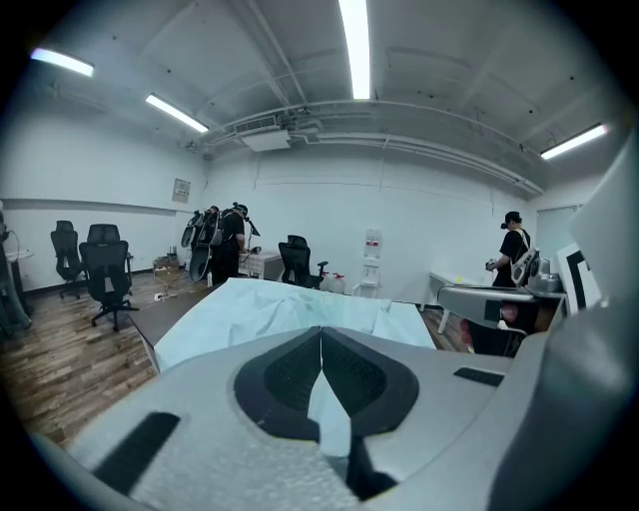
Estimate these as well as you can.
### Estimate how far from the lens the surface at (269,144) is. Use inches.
97.0 in

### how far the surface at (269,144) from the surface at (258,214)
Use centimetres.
142.9 cm

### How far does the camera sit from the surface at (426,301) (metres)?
2.329 m

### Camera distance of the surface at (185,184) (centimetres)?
279.9 cm

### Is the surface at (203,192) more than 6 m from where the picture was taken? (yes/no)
no

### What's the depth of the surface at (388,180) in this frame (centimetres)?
240.1 cm

